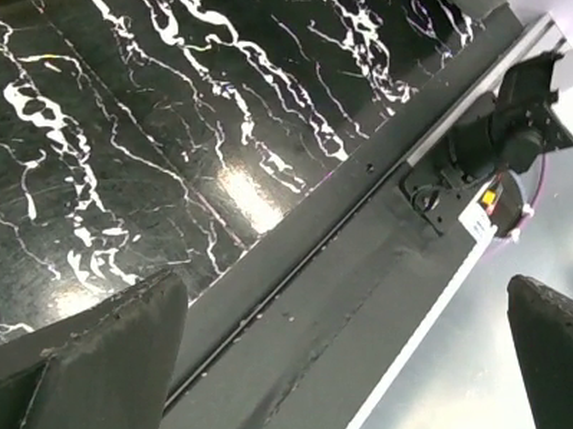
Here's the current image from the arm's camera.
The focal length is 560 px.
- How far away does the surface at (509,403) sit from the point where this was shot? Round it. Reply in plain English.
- The surface at (509,403) sits 54 centimeters from the camera.
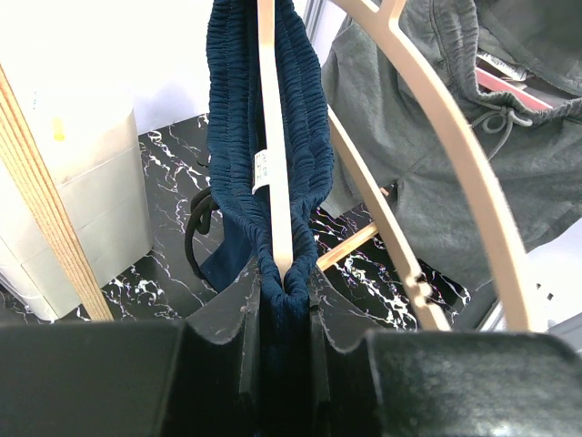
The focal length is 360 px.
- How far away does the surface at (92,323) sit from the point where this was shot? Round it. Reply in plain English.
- The surface at (92,323) sits 3 centimeters from the camera.
